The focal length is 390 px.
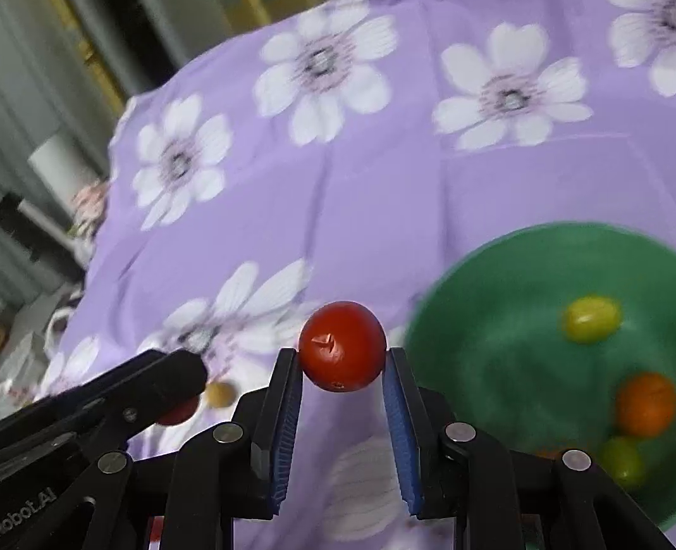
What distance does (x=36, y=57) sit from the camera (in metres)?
0.85

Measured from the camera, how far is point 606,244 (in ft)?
0.70

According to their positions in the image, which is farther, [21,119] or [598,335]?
[21,119]

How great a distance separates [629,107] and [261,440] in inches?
22.89

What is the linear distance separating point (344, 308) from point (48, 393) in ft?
1.86

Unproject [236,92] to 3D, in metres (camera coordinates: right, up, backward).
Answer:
(-0.174, 0.307, -0.594)

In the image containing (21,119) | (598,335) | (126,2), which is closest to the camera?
(598,335)

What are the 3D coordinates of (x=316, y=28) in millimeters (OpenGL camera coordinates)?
(-36, 394, -537)

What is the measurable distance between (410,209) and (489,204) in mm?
86

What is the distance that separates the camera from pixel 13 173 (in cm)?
118.8

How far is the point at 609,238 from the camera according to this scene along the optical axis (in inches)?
8.28

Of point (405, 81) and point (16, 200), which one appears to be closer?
point (405, 81)

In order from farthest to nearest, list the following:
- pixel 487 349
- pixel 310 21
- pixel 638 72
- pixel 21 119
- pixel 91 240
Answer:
pixel 21 119
pixel 91 240
pixel 310 21
pixel 638 72
pixel 487 349

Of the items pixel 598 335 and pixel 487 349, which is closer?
pixel 598 335

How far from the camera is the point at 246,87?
58.5cm

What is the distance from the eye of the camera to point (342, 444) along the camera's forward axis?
265 mm

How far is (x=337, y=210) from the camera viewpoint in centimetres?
47.0

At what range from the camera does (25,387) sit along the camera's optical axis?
2.418ft

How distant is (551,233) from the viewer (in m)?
0.23

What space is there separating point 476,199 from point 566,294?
0.533ft

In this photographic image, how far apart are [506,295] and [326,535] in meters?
0.21

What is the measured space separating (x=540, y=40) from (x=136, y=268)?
2.346 feet

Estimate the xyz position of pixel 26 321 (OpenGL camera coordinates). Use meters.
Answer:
(-1.779, -0.286, -1.697)
